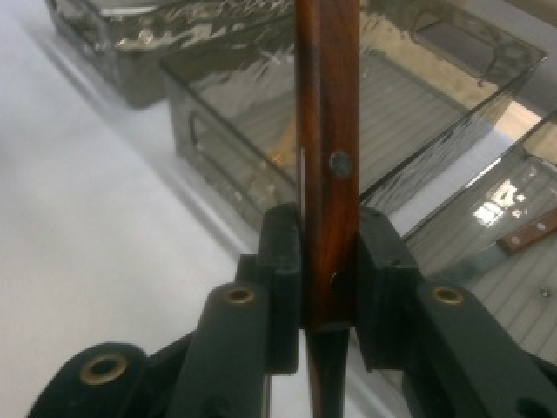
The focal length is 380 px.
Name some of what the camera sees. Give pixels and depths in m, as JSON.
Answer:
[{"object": "brown handle", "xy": [329, 175], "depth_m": 0.083}]

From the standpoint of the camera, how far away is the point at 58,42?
358mm

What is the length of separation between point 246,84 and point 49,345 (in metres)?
0.223

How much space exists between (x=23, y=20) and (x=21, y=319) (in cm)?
31.5

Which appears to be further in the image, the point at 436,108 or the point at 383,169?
the point at 436,108

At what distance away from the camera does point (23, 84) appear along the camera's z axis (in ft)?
1.053

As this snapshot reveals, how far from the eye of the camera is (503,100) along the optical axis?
0.285 m

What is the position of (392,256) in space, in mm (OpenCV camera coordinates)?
(23, 10, 75)

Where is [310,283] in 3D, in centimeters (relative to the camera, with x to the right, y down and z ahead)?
(0.7, 1.7, 8.6)

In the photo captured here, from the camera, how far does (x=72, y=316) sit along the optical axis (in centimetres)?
21.3

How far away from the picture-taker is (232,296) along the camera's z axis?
0.228ft

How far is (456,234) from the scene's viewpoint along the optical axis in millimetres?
274

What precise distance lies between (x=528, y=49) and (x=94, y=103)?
14.13 inches

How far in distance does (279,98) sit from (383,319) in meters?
0.295

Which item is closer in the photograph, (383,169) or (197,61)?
(197,61)

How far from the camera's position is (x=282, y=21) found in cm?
28.7

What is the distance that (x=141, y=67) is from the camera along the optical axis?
0.959 feet

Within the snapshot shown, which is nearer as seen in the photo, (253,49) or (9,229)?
(9,229)
